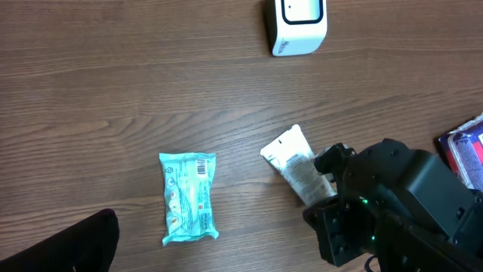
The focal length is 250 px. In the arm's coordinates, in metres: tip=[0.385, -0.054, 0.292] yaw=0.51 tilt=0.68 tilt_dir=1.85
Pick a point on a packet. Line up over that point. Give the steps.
Packet: pixel (189, 167)
Where the gripper would land: (207, 197)
Error right in the picture ~ -0.028 m
Error up in the picture ~ 0.043 m
Picture right, in the arm's axes = (cos(yaw), sin(yaw)) = (cos(0.51), sin(0.51)) = (0.873, 0.488)
Picture up, in the arm's axes = (-sin(yaw), cos(yaw)) = (-0.488, 0.873)
Move = error right * picture right + error up * picture up = -0.028 * (0.873, 0.488) + 0.043 * (-0.488, 0.873) = (-0.045, 0.024) m
New position = tip + move = (0.385, -0.054) + (-0.045, 0.024) = (0.340, -0.030) m
Distance to move = sqrt((-0.045)**2 + 0.024**2) = 0.051 m
Lined up already (within 0.02 m)? 0.051 >= 0.02, so no
